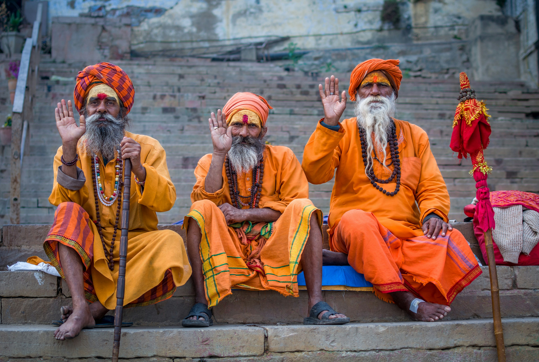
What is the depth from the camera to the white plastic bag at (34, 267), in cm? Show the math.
Opposite edges: (7, 266), (58, 272)
Actual size across the view ≈ 35.7 cm
Size in the image = √((58 - 7)² + (272 - 266)²) = 51 px
Focal length ≈ 450 px
Depth = focal length × actual size / size in the image = 450 × 35.7 / 51 = 315.0 cm
